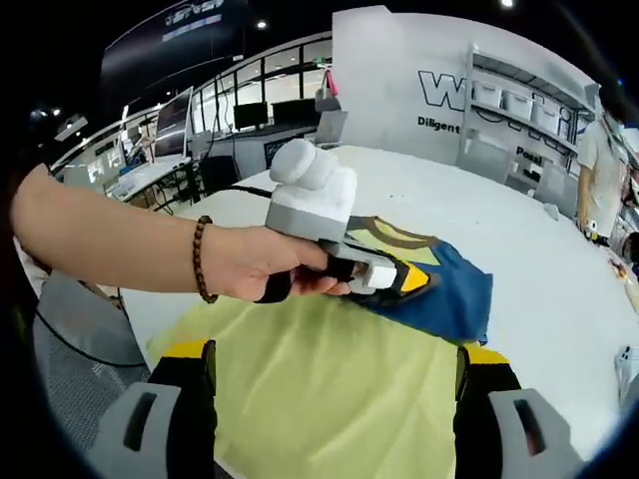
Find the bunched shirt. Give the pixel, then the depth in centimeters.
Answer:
[449,289], 25.7 centimeters

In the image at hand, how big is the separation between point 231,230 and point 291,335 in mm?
136

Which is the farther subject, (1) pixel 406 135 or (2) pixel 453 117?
(1) pixel 406 135

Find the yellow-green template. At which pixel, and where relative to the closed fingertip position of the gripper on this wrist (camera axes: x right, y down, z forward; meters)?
(330, 390), offset (-0.011, 0.078, 0.041)

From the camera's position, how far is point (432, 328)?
0.215 metres

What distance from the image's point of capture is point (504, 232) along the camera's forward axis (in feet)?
1.283

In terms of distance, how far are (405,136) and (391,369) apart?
2.733 meters

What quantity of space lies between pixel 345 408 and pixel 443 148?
274.2 centimetres

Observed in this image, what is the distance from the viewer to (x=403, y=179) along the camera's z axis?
633 millimetres

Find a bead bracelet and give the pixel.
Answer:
[198, 258]

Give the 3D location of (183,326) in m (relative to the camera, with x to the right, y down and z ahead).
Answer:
(-0.194, 0.101, 0.214)

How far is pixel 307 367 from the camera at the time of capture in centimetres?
18.8

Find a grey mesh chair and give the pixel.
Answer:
[59,349]

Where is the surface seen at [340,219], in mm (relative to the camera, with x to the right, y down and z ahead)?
(8, -24, 160)

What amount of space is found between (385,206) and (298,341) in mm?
362

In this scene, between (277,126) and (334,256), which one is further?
(277,126)

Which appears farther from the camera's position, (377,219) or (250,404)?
(377,219)

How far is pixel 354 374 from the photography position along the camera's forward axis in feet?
0.595

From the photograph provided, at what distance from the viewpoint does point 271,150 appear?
6.670 feet

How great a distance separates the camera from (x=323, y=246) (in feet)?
0.542

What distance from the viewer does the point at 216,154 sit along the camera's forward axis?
2.305 metres
